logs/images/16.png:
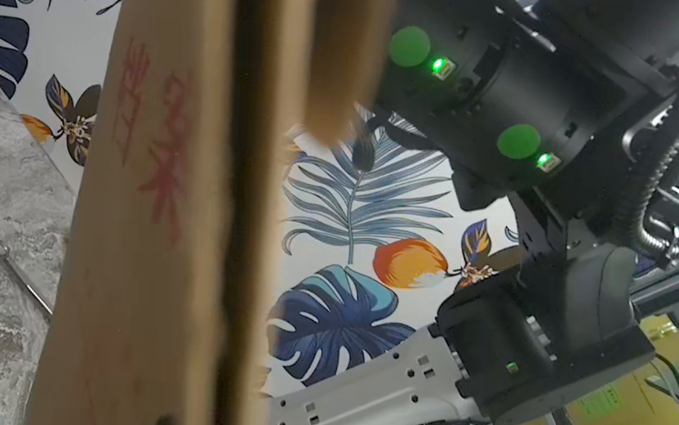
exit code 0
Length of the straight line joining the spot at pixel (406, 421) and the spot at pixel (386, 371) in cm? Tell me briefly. approx 4.0 cm
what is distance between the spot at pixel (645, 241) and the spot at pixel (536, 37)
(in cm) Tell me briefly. Looks like 10.6 cm.
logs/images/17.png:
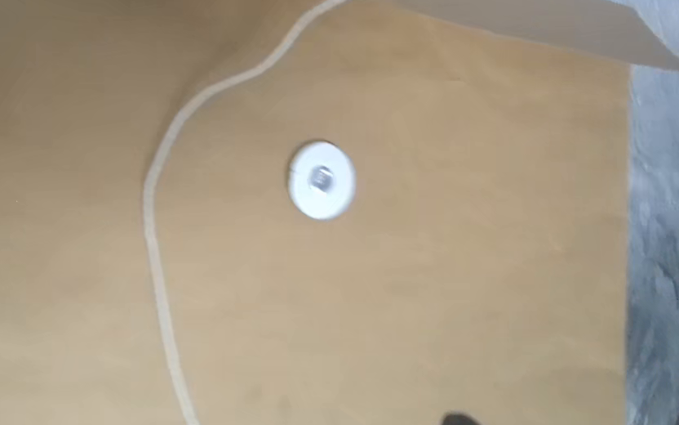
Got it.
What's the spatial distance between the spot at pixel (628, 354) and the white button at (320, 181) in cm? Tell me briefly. 25.3 cm or so.
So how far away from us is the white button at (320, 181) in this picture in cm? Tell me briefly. It's roughly 22.2 cm from the lens.
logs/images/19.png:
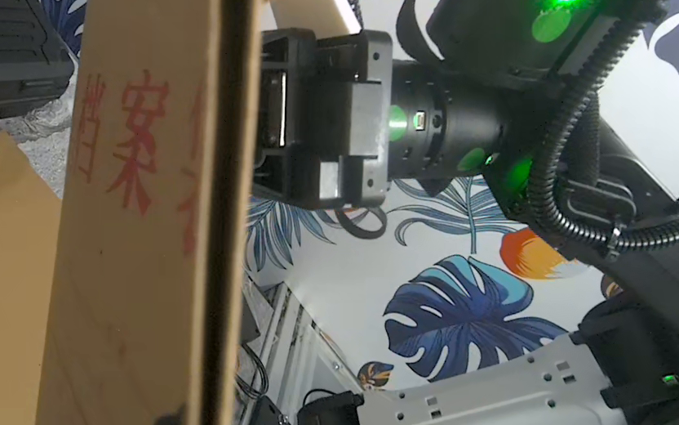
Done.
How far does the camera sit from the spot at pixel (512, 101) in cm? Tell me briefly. 29.9 cm.
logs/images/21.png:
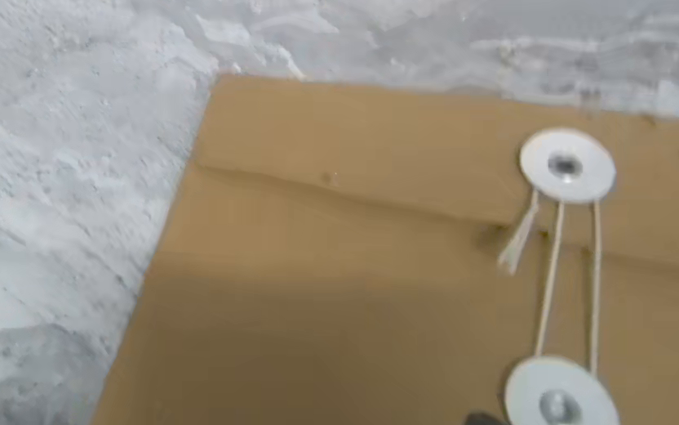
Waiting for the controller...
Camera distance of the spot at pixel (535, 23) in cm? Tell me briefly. Somewhere near 22.4 cm.
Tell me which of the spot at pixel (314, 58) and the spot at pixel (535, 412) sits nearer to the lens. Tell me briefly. That's the spot at pixel (535, 412).
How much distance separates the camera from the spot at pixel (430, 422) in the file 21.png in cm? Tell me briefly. Around 16.0 cm.
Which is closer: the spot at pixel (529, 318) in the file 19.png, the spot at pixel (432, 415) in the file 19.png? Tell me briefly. The spot at pixel (432, 415) in the file 19.png is the nearer one.
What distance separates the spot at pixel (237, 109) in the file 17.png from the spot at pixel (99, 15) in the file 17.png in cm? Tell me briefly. ~5.8 cm
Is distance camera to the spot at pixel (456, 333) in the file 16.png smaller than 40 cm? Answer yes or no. No.
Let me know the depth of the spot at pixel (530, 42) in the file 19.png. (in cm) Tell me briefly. 27.7 cm from the camera.
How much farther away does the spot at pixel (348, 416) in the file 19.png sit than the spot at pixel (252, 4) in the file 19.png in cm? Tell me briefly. It's 49.0 cm deeper.
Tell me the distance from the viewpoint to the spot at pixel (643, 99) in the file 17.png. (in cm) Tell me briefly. Roughly 36.6 cm from the viewpoint.
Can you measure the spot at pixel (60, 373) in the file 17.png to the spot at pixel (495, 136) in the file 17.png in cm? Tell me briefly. approx 21.4 cm
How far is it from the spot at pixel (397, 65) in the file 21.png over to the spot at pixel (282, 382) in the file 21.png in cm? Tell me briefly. They're about 11.9 cm apart.
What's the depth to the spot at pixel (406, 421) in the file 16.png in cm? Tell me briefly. 53.1 cm or so.
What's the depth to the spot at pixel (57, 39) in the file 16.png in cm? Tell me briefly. I'd estimate 67.3 cm.
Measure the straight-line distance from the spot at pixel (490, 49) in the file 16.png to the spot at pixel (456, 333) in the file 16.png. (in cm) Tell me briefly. I get 32.2 cm.
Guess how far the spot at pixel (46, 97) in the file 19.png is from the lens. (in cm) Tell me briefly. The camera is 53.3 cm from the spot at pixel (46, 97) in the file 19.png.
